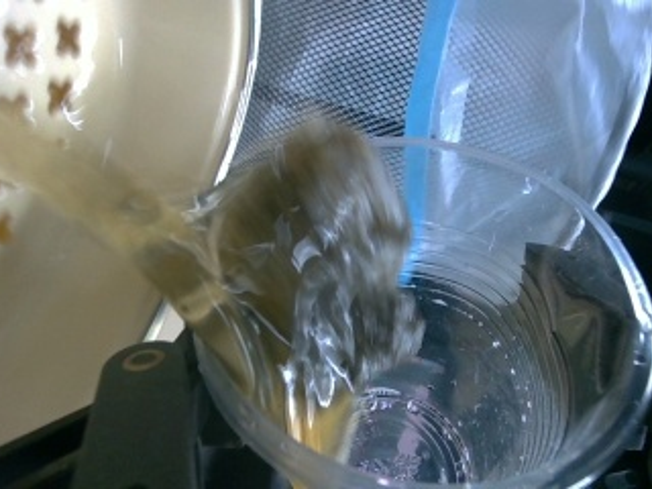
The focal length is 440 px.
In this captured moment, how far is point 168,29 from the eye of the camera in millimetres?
96

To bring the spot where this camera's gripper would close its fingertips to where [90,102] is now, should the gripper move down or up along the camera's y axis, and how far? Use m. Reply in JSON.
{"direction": "up", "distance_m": 0.037}

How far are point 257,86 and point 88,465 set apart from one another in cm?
21.9

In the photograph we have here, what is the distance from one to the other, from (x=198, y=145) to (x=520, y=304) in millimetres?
100

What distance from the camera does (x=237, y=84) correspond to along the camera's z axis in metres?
0.104

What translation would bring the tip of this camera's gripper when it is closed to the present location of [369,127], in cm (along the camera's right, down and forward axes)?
(0.4, -6.7, 11.8)

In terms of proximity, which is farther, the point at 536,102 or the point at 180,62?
the point at 536,102

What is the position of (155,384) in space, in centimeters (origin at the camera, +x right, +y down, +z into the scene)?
(-2.5, 2.0, 6.7)

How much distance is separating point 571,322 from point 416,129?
0.430ft

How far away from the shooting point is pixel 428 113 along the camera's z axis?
0.673ft

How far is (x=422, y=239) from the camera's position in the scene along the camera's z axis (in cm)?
14.9

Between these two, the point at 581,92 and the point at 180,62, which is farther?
the point at 581,92

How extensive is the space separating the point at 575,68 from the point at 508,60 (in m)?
0.031

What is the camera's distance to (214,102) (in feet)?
0.344

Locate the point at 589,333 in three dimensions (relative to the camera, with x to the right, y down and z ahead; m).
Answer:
(0.058, 0.019, 0.092)

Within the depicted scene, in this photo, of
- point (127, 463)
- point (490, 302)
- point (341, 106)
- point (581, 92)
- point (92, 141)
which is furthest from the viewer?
point (341, 106)

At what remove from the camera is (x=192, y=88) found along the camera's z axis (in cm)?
10.3

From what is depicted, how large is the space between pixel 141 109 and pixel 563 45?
18.7 centimetres

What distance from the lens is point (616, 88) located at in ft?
0.612

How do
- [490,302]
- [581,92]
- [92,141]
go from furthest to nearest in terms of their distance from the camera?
[581,92] > [490,302] > [92,141]

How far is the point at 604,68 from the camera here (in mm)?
189

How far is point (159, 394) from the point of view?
0.212ft

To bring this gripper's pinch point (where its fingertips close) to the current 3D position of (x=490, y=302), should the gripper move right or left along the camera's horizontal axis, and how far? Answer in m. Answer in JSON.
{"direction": "right", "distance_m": 0.034}

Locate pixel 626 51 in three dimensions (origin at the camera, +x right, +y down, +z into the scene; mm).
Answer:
(134, -86, 185)

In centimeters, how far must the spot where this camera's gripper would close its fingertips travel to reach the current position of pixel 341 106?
14.3

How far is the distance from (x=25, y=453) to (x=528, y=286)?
11.7cm

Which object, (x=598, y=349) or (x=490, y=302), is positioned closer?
(x=598, y=349)
